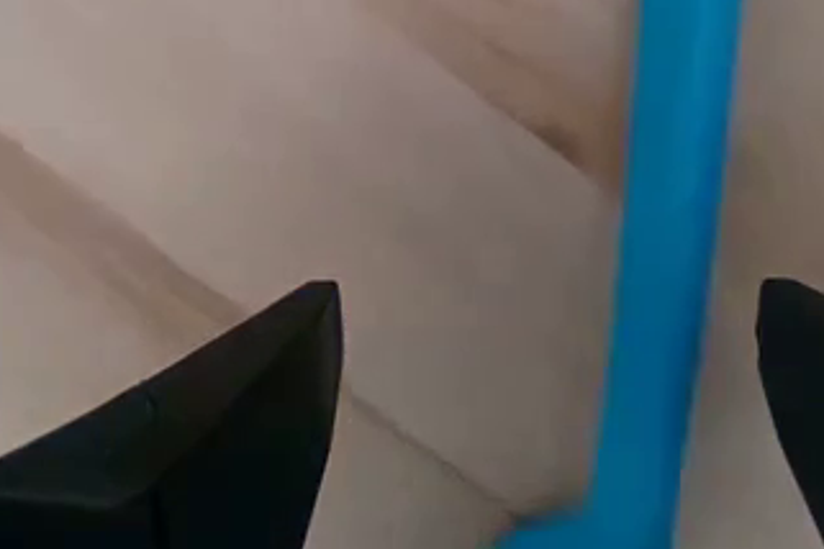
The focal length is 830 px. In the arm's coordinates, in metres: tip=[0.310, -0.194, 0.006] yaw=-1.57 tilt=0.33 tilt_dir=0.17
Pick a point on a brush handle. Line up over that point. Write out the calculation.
Brush handle: at (694, 150)
Spot straight below the gripper: (555, 304)
Offset right in the image: about 0.019 m
Offset up in the image: about 0.023 m
Image right, in the arm's axes = (cos(yaw), sin(yaw)) = (cos(-1.57), sin(-1.57)) = (0.001, -1.000)
Image up, in the arm's axes = (-sin(yaw), cos(yaw)) = (1.000, 0.001)
Move = offset right * image right + offset up * image up = 0.019 * (0.001, -1.000) + 0.023 * (1.000, 0.001) = (0.023, -0.019) m
New position = tip + move = (0.310, -0.194) + (0.023, -0.019) = (0.333, -0.213) m
Distance to move = sqrt(0.023^2 + (-0.019)^2) = 0.030 m
Lined up before the move (within 0.02 m)? 0.030 >= 0.02, so no
